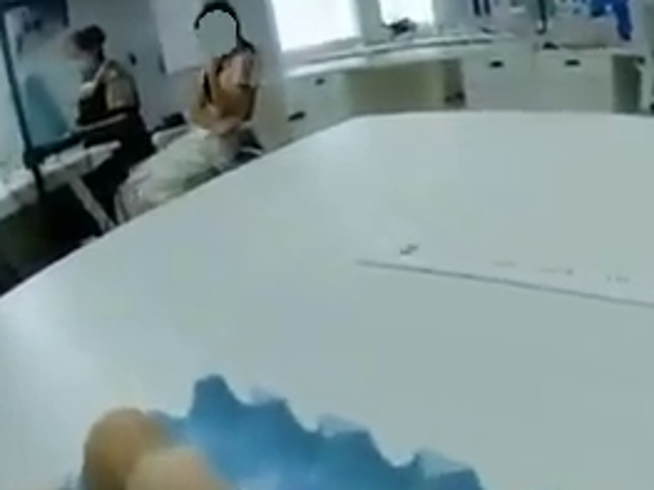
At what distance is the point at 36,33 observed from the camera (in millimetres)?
1544

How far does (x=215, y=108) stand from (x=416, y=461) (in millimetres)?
2184

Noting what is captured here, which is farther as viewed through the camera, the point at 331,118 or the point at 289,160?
the point at 331,118

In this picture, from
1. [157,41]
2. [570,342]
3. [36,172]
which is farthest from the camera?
[157,41]

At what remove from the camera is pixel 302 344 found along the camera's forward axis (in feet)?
1.094

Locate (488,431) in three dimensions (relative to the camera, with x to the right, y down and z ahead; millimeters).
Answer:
(74, 86, 223)

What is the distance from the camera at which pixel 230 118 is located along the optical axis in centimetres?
220.0

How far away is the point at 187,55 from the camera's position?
165.90 inches

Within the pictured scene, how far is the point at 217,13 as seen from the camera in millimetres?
2114

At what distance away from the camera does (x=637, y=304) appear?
0.284 meters

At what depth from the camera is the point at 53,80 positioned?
5.208 feet

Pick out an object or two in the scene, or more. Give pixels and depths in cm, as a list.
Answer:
- blue egg tray (351, 466): 19.1 cm
- white table (650, 197): 43.3 cm
- thin strip (563, 279): 33.0 cm

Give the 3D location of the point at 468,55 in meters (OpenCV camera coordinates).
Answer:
(0.693, -0.988, 2.497)

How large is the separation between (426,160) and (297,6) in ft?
18.019

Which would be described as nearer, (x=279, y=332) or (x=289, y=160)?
(x=279, y=332)

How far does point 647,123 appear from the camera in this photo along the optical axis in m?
0.697

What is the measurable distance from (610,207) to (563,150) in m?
0.222

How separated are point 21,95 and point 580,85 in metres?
2.324
